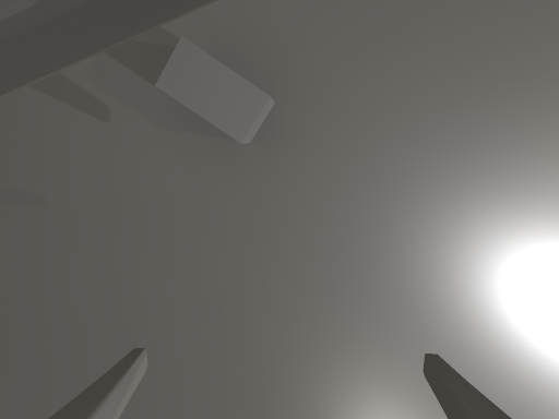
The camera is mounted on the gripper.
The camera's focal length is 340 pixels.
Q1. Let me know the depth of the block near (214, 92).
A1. 0.164 m

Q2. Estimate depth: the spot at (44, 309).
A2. 0.228 m

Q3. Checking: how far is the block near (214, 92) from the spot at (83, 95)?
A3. 0.089 m

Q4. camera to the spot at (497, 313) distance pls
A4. 0.209 m

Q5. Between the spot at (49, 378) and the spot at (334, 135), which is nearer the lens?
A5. The spot at (334, 135)

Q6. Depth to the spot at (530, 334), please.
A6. 0.211 m

